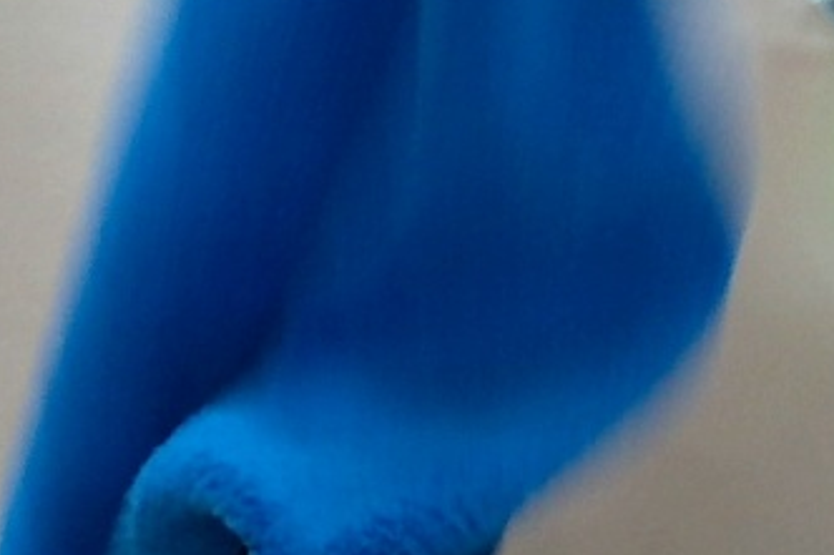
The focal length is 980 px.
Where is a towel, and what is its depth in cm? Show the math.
Pixel: (413, 189)
Edges: (152, 60), (735, 249)
Size in pixels = sqrt((735 - 152)^2 + (249 - 60)^2) = 613 px
Actual size ≈ 8.0 cm
Distance = focal length * actual size / size in pixels = 980 * 8.0 / 613 = 12.8 cm
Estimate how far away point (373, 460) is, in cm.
12.8
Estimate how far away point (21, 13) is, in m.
0.621
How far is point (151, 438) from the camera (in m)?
0.140
